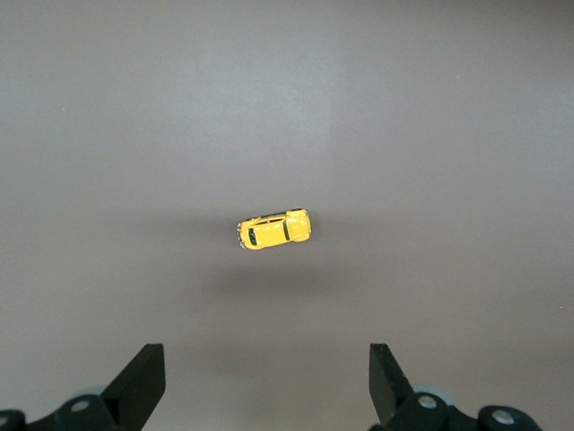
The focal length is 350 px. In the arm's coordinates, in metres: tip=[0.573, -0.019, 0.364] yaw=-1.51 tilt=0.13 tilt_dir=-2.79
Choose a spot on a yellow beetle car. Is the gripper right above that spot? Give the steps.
Yellow beetle car: at (273, 229)
Where the gripper would land: (273, 208)
Offset right in the image ≈ 0.001 m
Offset up in the image ≈ -0.024 m
Image right, in the arm's axes = (cos(yaw), sin(yaw)) = (cos(-1.51), sin(-1.51)) = (0.061, -0.998)
Image up, in the arm's axes = (-sin(yaw), cos(yaw)) = (0.998, 0.061)
Move = offset right * image right + offset up * image up = 0.001 * (0.061, -0.998) + (-0.024) * (0.998, 0.061) = (-0.024, -0.002) m
New position = tip + move = (0.573, -0.019) + (-0.024, -0.002) = (0.549, -0.021) m
Distance to move = sqrt((-0.024)^2 + (-0.002)^2) = 0.024 m
Lined up (within 0.02 m)? 0.024 >= 0.02, so no
